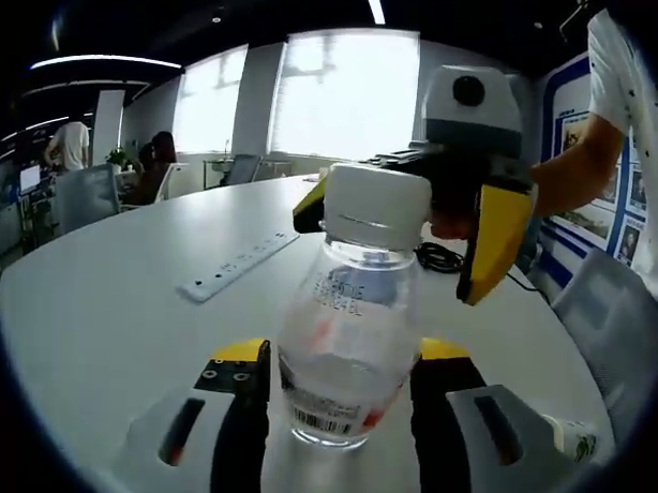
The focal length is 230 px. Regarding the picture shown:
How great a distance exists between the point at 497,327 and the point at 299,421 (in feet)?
1.008

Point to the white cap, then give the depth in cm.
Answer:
[375, 206], 5.5 cm

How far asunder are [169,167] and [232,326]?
1.699 m

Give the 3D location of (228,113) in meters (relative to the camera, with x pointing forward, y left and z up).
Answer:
(2.692, 1.519, 1.963)

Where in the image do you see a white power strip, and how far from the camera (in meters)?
[240,265], 0.342 meters

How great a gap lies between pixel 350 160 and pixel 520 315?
2.428 metres

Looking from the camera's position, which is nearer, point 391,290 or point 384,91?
point 391,290

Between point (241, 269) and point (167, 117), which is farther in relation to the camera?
point (167, 117)

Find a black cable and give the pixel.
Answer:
(439,256)

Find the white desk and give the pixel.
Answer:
(109, 318)

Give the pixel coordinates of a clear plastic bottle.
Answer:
(350, 329)

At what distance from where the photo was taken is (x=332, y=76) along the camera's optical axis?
2135mm

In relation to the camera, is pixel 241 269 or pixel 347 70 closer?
pixel 241 269

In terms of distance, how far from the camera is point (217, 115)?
275.7 centimetres

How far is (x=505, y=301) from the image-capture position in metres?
0.307

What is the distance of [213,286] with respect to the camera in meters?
0.278

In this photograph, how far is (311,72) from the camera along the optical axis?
2.187 meters

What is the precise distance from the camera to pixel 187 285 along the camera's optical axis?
268mm

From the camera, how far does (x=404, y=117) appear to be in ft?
6.771

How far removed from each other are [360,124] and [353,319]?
8.575 feet

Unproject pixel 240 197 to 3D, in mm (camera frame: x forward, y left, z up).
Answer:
(791, 334, 181)

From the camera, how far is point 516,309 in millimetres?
285
